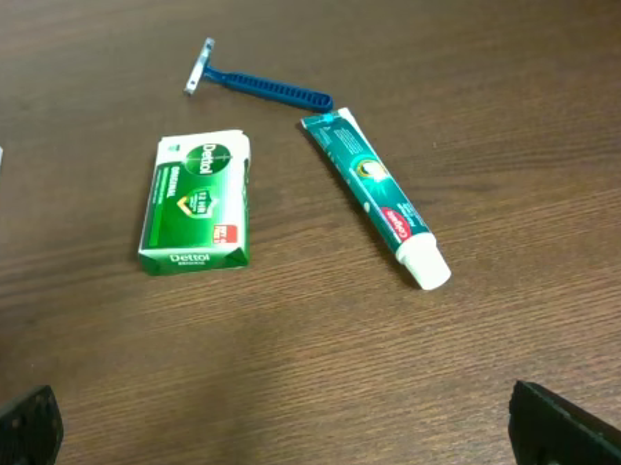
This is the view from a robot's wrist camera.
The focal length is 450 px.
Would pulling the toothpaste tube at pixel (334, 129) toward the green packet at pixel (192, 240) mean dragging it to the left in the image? yes
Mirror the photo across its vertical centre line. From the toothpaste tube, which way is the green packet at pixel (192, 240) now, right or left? right
